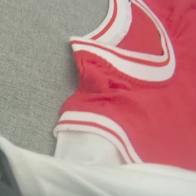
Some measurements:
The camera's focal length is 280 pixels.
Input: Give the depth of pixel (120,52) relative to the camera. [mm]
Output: Close to 248 millimeters.
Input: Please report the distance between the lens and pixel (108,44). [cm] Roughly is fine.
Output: The depth is 25 centimeters.
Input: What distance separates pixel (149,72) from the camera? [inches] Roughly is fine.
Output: It's about 10 inches away.
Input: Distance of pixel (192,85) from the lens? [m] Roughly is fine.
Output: 0.28 meters.
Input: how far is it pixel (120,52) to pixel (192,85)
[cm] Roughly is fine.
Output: About 7 centimeters apart.
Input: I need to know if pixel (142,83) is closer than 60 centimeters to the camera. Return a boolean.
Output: true
